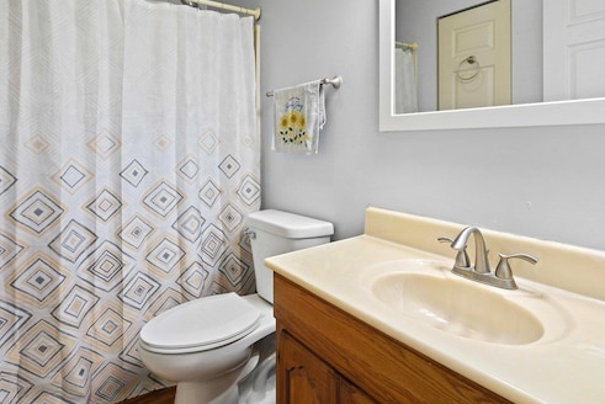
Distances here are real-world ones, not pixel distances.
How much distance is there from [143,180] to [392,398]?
1.37 m

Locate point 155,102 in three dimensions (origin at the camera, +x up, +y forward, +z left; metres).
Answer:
(0.47, 1.59, 0.69)

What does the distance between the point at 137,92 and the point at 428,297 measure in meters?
1.45

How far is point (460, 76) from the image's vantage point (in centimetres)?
104

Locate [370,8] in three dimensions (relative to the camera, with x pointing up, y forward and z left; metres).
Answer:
(0.71, 1.27, -0.25)

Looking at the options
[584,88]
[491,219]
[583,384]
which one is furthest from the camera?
[491,219]

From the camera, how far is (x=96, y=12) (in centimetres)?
143

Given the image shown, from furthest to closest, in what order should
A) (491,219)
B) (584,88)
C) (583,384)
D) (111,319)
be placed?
1. (111,319)
2. (491,219)
3. (584,88)
4. (583,384)

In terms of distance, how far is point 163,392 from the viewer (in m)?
1.72

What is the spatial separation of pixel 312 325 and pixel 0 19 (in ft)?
5.27

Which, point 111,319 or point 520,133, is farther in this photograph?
point 111,319

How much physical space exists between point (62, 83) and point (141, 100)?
0.31m

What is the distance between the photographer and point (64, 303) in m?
1.45

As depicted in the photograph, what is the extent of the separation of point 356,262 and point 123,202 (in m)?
1.12

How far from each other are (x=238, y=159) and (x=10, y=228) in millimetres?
1020

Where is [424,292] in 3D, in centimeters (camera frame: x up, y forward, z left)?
(-24, 97, -33)

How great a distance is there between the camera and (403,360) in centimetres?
65

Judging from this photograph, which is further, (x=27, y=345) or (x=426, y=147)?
(x=27, y=345)

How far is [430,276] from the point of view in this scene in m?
0.95

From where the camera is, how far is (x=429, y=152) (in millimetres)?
1132

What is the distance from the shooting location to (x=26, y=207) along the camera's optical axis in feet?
4.47

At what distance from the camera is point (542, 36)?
34.2 inches
